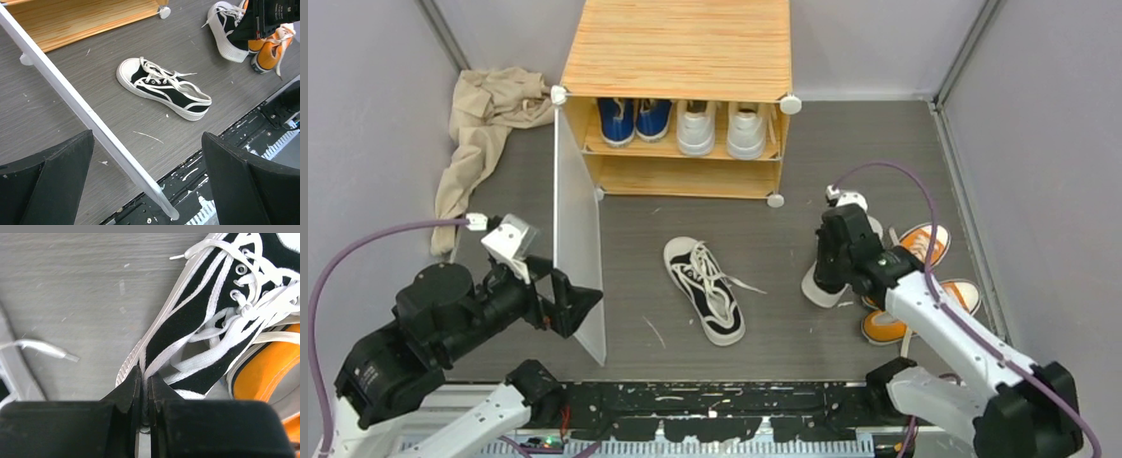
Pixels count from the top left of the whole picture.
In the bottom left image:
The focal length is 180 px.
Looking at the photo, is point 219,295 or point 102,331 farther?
point 102,331

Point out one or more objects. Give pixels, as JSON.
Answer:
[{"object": "black high-top", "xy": [202, 322]}]

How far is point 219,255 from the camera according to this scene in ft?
0.478

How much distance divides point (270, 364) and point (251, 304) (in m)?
0.068

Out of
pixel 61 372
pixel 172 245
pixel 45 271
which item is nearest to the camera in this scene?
pixel 172 245

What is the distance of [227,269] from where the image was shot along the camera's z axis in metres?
0.145

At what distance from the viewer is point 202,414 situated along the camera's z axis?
0.032 m

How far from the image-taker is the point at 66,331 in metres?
0.238

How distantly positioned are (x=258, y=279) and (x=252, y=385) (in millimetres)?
100

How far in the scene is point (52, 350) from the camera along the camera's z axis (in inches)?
9.65

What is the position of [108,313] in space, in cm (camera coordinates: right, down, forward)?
(-4.7, -4.2, 22.7)

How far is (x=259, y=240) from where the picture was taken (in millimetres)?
147

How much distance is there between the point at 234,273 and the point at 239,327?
43mm

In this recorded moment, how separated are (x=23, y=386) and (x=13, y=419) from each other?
0.249 m

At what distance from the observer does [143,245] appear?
207mm

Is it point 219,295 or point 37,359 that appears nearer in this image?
point 219,295

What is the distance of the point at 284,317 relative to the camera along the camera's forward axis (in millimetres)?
154

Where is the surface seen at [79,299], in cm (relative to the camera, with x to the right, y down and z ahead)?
(-8.5, -6.0, 22.7)
